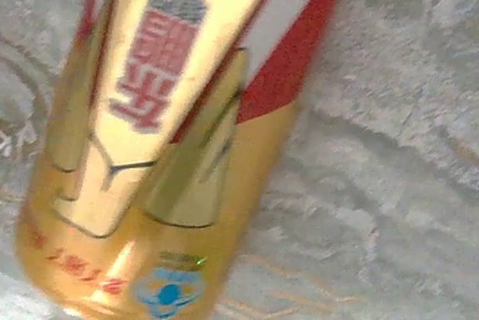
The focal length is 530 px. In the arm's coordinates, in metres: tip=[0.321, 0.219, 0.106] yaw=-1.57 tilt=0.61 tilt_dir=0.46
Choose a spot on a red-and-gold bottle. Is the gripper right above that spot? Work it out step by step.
Red-and-gold bottle: at (191, 67)
Where the gripper would land: (301, 219)
Offset right in the image: about -0.013 m
Offset up in the image: about 0.044 m
Image right, in the arm's axes = (cos(yaw), sin(yaw)) = (cos(-1.57), sin(-1.57)) = (0.001, -1.000)
Image up, in the arm's axes = (-sin(yaw), cos(yaw)) = (1.000, 0.001)
Move = offset right * image right + offset up * image up = -0.013 * (0.001, -1.000) + 0.044 * (1.000, 0.001) = (0.044, 0.013) m
Goal = tip + move = (0.321, 0.219) + (0.044, 0.013) = (0.365, 0.232) m
Distance to move = sqrt(0.044^2 + 0.013^2) = 0.046 m
Lined up (within 0.02 m)? 0.046 >= 0.02, so no
